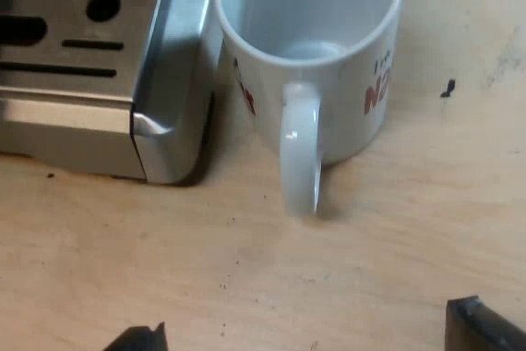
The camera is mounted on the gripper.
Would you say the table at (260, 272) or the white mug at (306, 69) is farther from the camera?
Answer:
table
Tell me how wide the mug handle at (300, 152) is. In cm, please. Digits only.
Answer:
1.8
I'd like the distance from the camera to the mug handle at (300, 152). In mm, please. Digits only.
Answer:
240
